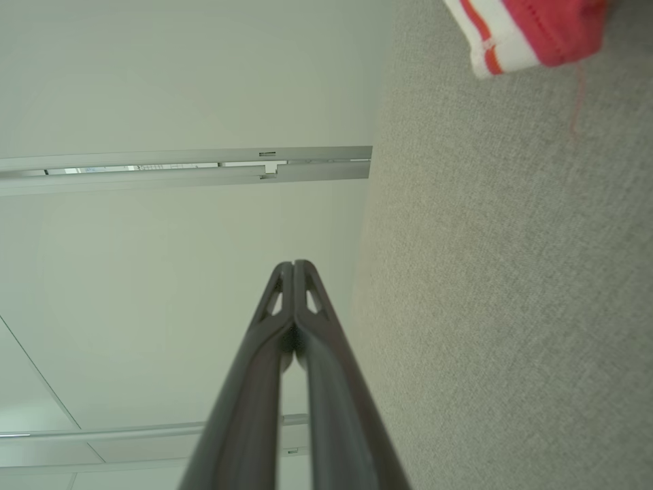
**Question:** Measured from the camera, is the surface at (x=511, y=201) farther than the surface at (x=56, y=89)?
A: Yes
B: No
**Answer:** B

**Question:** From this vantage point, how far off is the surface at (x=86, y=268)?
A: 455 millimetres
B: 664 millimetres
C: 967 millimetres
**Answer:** B

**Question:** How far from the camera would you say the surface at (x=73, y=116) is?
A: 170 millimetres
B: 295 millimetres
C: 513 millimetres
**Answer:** C

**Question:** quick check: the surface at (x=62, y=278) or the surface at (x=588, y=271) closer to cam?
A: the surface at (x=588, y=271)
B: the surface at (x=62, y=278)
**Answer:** A

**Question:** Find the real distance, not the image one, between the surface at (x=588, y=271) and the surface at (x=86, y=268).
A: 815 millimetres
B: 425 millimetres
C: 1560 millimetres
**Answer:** A

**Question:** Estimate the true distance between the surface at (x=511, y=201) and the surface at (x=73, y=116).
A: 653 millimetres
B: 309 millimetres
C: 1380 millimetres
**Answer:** A

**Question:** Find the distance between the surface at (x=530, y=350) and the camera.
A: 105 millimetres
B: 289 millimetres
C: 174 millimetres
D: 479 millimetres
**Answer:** C

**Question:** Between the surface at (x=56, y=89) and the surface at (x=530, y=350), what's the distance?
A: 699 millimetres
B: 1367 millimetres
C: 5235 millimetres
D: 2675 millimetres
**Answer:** A

